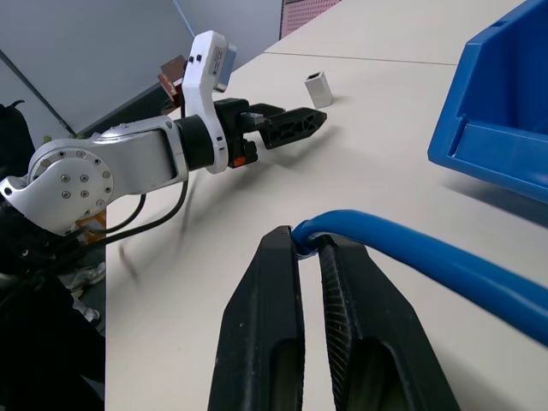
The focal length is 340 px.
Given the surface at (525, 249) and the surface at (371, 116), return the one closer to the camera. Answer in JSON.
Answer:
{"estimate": "surface at (525, 249)"}
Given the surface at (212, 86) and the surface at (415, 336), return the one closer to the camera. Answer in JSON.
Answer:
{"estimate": "surface at (415, 336)"}
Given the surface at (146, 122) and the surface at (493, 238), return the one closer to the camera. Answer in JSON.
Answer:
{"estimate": "surface at (493, 238)"}
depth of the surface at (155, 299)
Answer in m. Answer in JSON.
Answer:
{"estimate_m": 0.267}
